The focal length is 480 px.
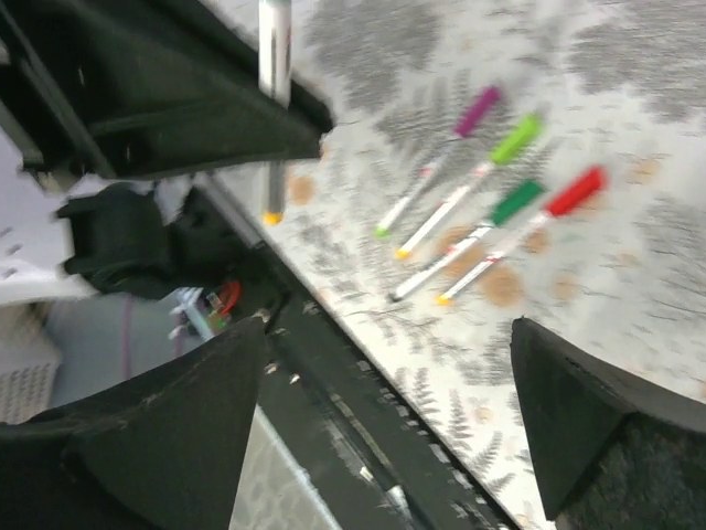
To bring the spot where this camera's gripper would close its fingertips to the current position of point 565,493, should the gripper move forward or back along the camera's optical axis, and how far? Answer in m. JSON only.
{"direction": "back", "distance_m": 0.050}

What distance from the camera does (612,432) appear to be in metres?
0.077

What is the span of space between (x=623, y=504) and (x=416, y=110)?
0.352 meters

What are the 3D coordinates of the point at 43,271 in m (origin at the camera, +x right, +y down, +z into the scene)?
(-0.234, 0.005, 0.380)

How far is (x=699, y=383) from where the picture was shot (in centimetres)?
25.3

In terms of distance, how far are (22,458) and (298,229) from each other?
408 millimetres

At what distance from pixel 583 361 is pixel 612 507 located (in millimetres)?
31

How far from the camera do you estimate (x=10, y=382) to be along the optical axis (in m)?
0.671

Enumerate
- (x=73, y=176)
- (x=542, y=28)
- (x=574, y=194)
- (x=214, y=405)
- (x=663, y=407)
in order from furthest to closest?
(x=542, y=28), (x=574, y=194), (x=73, y=176), (x=214, y=405), (x=663, y=407)

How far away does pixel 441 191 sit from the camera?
366 millimetres

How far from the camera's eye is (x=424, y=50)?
1.264 feet

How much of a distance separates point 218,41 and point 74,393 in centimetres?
69.2

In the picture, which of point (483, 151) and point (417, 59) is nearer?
point (483, 151)

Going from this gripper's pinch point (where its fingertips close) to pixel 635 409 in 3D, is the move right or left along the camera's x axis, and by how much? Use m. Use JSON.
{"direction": "right", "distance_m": 0.035}

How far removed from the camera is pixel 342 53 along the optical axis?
0.440 m

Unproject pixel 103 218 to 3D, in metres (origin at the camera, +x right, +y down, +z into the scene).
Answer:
(-0.200, -0.038, 0.399)

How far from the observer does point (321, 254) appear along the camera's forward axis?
17.22 inches

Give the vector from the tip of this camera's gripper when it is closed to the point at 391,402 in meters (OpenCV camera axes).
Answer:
(0.020, 0.091, 0.231)

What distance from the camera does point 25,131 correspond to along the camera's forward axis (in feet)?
0.556

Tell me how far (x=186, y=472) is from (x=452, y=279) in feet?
0.925

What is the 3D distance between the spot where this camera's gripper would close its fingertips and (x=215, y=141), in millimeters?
94

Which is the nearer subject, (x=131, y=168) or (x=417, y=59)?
(x=131, y=168)

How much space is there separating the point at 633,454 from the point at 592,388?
0.017 metres

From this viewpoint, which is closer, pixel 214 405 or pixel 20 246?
pixel 214 405

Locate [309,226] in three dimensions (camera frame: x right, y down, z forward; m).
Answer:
(-0.039, -0.035, 0.449)

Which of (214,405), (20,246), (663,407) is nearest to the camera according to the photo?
(663,407)

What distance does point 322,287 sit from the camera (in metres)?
0.433
